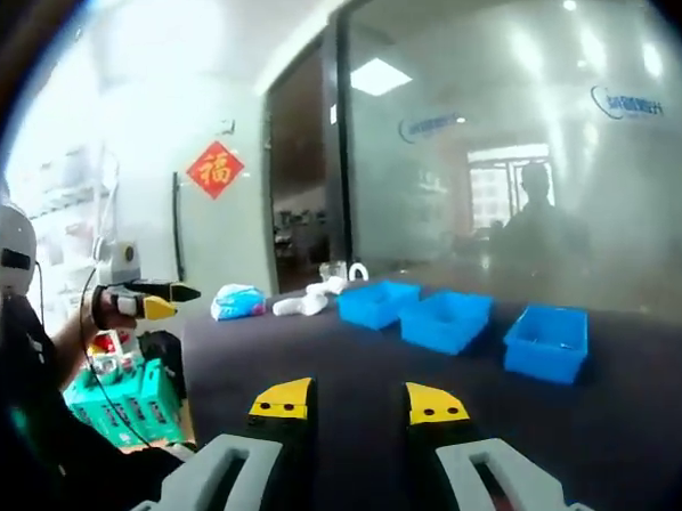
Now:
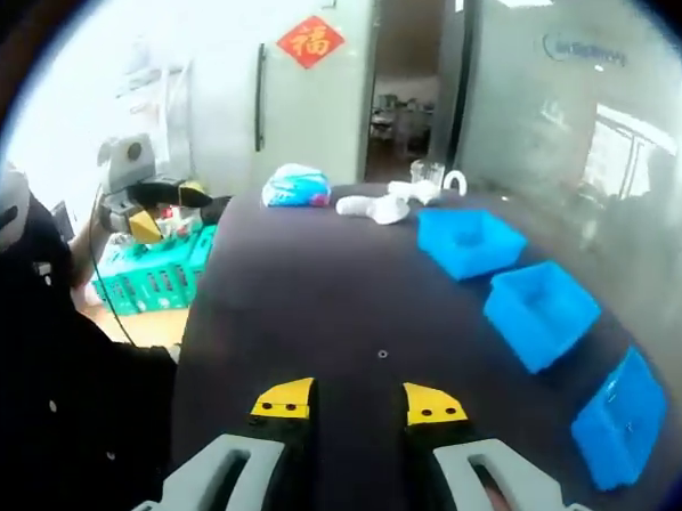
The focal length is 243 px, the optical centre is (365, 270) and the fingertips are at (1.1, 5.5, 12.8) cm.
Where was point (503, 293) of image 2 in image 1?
[412, 319]
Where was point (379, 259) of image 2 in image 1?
[317, 334]
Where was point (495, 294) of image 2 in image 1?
[406, 321]
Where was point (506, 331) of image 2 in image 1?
[424, 340]
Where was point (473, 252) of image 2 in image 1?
[382, 305]
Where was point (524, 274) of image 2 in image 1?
[425, 303]
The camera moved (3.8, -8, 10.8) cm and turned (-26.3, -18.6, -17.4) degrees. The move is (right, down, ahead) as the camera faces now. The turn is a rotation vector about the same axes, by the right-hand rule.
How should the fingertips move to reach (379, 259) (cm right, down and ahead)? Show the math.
Same point in image 1: (317, 334)
Lens distortion: too large to triangulate
Depth: about 35.0 cm
Right of the camera = (x - centre x) * depth / focal length = (379 - 365) * 35.0 / 243 = 2.0 cm
Down from the camera = (y - centre y) * depth / focal length = (259 - 270) * 35.0 / 243 = -1.6 cm
From the fingertips = (right, down, depth) - fingertips = (2.0, -1.6, 35.0) - (1.1, 5.5, 12.8) = (0.9, -7.1, 22.2) cm
Between the fingers? no
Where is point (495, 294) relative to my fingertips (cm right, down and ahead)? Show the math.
Same point in image 1: (406, 321)
Lens distortion: large, but it has little effect on this depth
Without the rotation = (406, 321) rotated by (26.3, 18.6, 17.4) degrees = (493, 232)
Shift in y = 232 - 294 = -62 px
Pixels from centre = 232 - 270 = -38 px
Depth = (focal length * move down - pixels from centre * move ahead) / shift = (243 * (-8) - (-38) * 10.8) / (-62) = (-1944 - (-410.4)) / (-62) = -1533.6 / (-62) = 24.7 cm
Right of the camera: about 14.8 cm
Down from the camera: about 2.7 cm
From the fingertips = (right, down, depth) - fingertips = (14.8, 2.7, 24.7) - (1.1, 5.5, 12.8) = (13.7, -2.8, 11.9) cm
Between the fingers? no
